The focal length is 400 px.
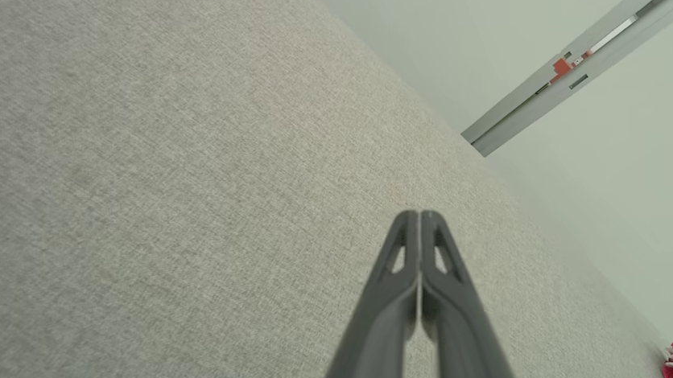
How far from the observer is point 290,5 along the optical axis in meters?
0.36

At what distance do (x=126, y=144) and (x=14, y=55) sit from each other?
0.187 feet

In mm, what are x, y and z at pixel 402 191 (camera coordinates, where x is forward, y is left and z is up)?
(289, -50, -2)

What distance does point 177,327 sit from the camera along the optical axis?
0.16 meters

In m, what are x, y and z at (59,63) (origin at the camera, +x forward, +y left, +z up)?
(0.196, 0.122, 0.056)

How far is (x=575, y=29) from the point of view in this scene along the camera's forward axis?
1.962 ft

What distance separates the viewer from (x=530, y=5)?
23.74 inches

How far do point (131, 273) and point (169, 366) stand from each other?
0.125ft

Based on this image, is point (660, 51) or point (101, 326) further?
point (660, 51)

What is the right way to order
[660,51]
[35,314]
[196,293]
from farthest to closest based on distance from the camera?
[660,51]
[196,293]
[35,314]

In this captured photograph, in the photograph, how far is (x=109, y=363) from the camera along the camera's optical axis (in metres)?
0.14

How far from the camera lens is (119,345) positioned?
0.15 m

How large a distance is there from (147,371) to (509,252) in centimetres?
29.2

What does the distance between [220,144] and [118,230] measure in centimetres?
6.9

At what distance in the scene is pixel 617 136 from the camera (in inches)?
26.36

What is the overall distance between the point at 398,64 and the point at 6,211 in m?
0.67

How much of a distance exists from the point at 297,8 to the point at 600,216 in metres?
0.77

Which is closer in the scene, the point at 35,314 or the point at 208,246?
the point at 35,314

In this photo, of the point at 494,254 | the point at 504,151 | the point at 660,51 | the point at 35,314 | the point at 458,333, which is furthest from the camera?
the point at 504,151

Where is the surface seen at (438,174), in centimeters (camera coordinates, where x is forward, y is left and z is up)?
(33.7, -9.0, 1.3)

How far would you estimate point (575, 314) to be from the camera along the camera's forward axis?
35.1 centimetres

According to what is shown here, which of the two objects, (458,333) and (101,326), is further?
(101,326)

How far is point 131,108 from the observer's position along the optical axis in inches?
7.97
